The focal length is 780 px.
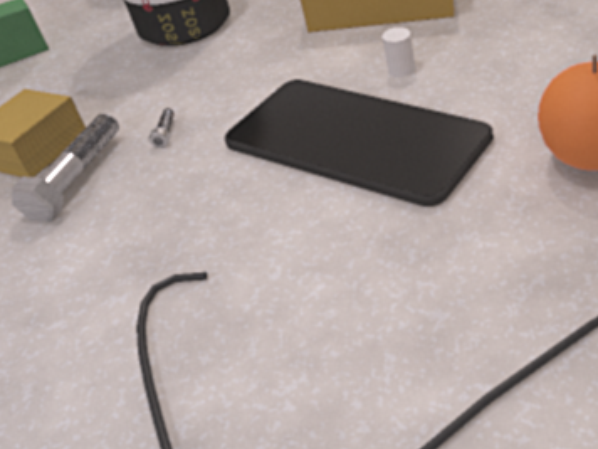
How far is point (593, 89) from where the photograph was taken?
385 mm

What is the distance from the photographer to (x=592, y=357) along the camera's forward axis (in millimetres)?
332

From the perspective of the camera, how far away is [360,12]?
1.937ft

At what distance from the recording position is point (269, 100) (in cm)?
53.2
